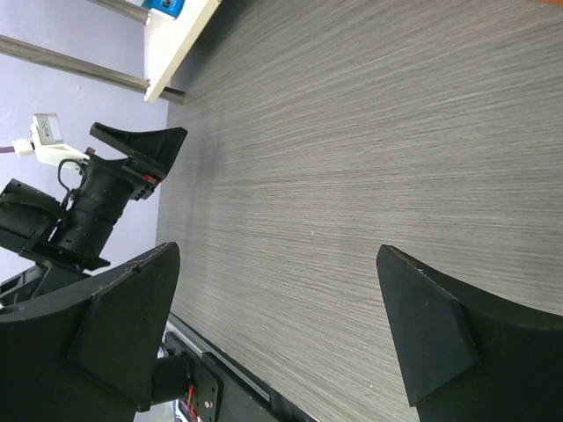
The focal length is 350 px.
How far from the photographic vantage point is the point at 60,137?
15.96 inches

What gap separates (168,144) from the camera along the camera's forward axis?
17.82 inches

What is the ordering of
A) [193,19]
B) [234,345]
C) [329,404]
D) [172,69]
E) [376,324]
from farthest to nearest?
1. [172,69]
2. [193,19]
3. [234,345]
4. [329,404]
5. [376,324]

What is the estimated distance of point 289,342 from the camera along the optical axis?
0.359 metres

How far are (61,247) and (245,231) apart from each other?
0.214 m

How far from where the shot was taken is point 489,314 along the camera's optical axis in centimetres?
7.4

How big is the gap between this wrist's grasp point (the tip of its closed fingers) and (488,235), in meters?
0.150

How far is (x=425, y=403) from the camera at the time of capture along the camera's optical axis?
0.099 m

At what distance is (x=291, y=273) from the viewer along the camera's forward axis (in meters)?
0.365

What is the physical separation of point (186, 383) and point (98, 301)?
47.8 cm

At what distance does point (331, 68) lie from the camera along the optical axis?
1.122 ft

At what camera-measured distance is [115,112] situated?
0.716m

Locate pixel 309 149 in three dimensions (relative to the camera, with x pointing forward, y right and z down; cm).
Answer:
(35.9, 2.7, -6.3)

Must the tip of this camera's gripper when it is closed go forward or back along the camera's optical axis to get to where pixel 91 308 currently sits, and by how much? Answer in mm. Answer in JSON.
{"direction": "back", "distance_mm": 67}

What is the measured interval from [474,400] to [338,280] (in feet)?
0.782

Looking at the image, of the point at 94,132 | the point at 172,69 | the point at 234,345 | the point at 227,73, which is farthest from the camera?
the point at 172,69

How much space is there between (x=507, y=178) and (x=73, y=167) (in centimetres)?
46.1

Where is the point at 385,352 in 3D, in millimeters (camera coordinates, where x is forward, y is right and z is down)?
(268, 81, 111)

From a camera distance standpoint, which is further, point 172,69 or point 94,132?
point 172,69

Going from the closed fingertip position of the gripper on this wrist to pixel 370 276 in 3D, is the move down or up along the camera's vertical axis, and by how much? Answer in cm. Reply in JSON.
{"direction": "down", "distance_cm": 3.7}

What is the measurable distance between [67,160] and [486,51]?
439 mm

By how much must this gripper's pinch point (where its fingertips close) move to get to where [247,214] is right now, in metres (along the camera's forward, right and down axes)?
(0.292, -0.042, -0.014)

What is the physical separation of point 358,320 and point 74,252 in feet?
1.080

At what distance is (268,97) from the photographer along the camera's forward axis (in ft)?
1.390

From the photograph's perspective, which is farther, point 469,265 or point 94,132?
point 94,132

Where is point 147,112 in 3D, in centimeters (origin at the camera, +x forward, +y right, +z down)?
(75.3, -29.8, -21.5)

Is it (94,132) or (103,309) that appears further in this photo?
(94,132)
